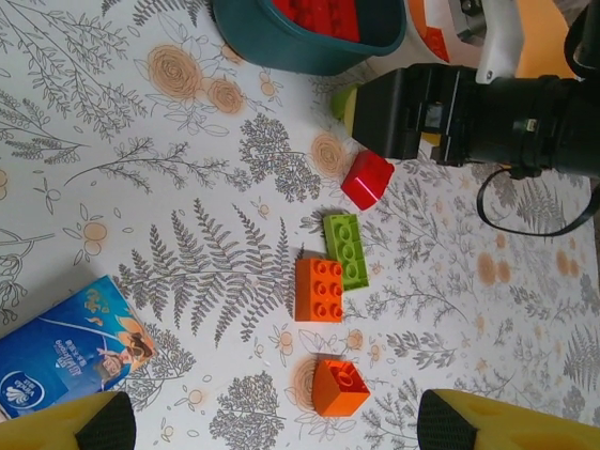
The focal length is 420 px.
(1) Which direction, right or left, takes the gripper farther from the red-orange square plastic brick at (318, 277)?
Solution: left
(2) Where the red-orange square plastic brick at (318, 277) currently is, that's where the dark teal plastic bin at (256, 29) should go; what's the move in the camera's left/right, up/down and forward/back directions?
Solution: 4.6 centimeters to the right, 17.5 centimeters down and 2.7 centimeters forward
